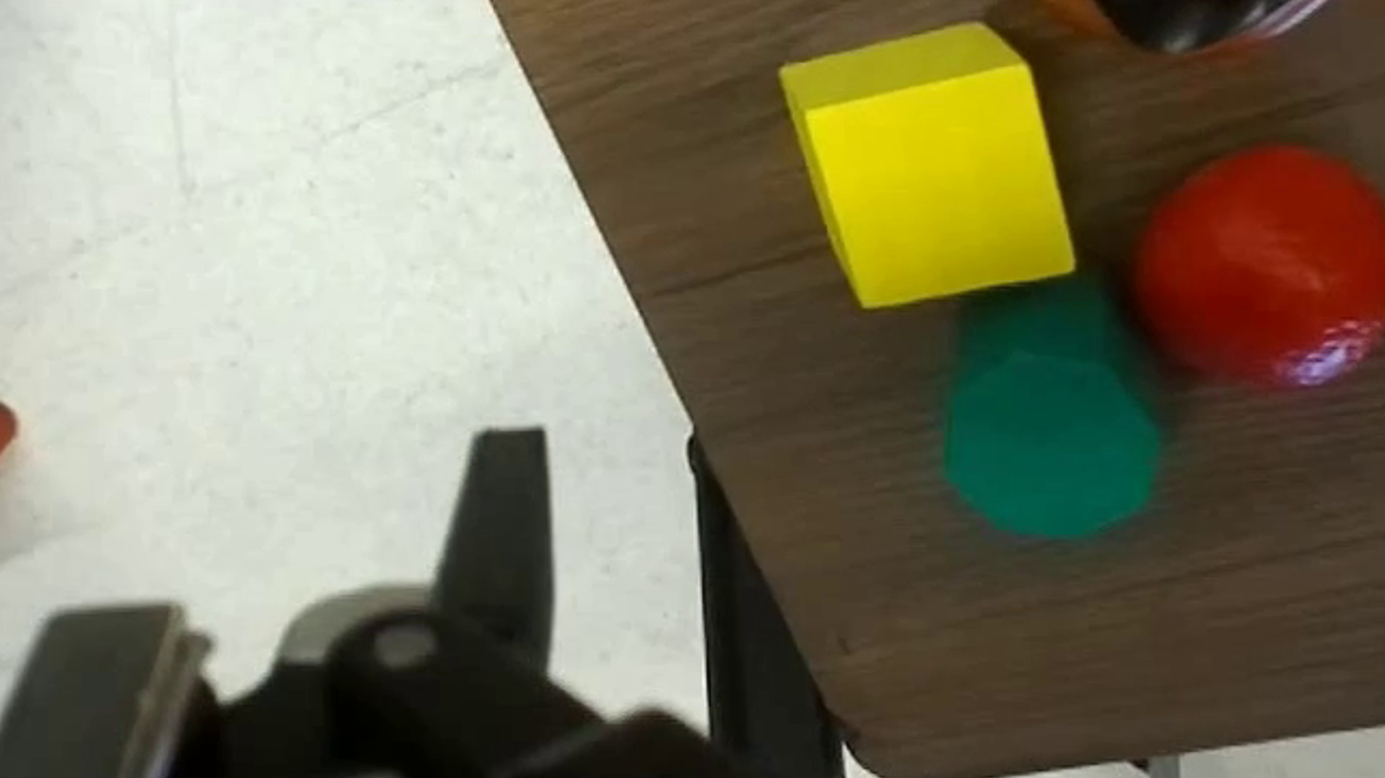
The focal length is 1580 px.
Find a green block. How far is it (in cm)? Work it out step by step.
Pixel: (1052, 425)
Edge pixels: (1022, 288), (1072, 537)
Size in pixels = √((1072 − 1022)² + (537 − 288)²) = 254 px
Real size ≈ 4.6 cm
Depth = focal length × real size / size in pixels = 1580 × 4.6 / 254 = 28.6 cm
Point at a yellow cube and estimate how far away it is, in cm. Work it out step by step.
Pixel: (918, 119)
Edge pixels: (897, 39), (957, 293)
Size in pixels = √((957 − 897)² + (293 − 39)²) = 261 px
Real size ≈ 4.6 cm
Depth = focal length × real size / size in pixels = 1580 × 4.6 / 261 = 27.8 cm
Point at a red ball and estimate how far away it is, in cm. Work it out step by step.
Pixel: (1271, 248)
Edge pixels: (1266, 147), (1266, 386)
Size in pixels = 386 − 147 = 239 px
Real size ≈ 4.0 cm
Depth = focal length × real size / size in pixels = 1580 × 4.0 / 239 = 26.4 cm
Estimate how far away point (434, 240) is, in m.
1.159
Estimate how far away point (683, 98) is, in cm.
30.3
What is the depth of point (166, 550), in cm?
135.5
